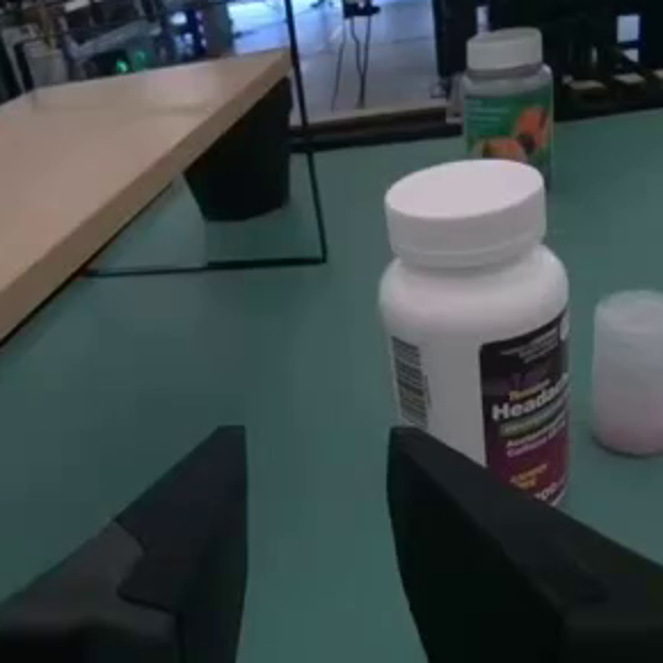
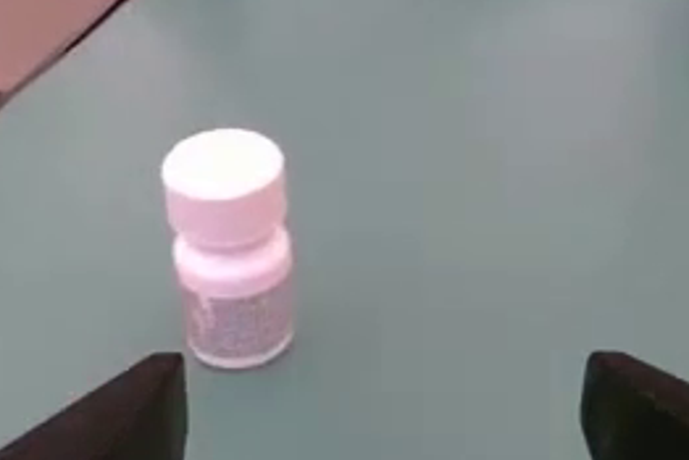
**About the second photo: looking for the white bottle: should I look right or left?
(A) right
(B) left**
(B)

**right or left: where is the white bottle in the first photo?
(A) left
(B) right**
(B)

